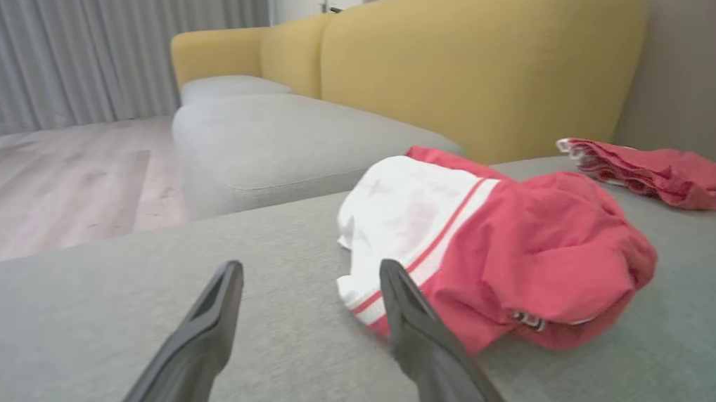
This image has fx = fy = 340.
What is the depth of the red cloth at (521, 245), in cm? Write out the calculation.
Physical size ≈ 10.4 cm
Edge pixels: (446, 250), (646, 239)
Size in pixels = √((646 − 446)² + (250 − 239)²) = 200 px
Depth = focal length × physical size / size in pixels = 340 × 10.4 / 200 = 17.7 cm
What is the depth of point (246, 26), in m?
3.200
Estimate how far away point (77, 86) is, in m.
3.009
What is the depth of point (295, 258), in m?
0.283
